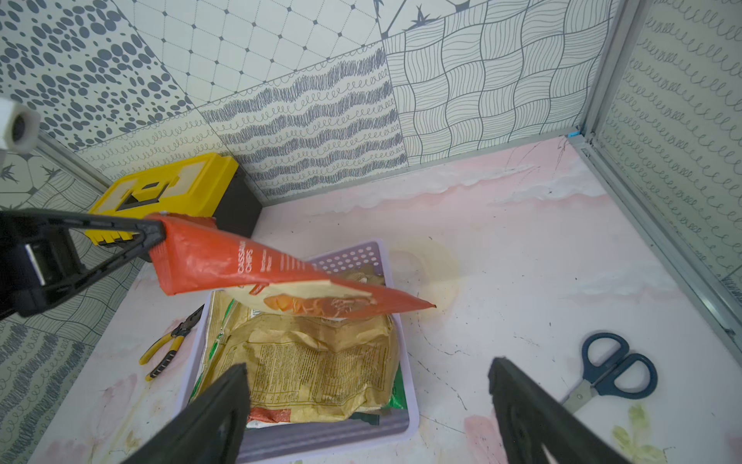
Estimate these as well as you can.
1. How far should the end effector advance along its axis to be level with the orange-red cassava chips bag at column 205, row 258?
Roughly 12.2 centimeters
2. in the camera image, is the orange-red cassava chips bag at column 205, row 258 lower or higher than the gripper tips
Higher
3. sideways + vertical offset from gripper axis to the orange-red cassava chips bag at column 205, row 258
Left by 13.9 centimeters, down by 3.2 centimeters
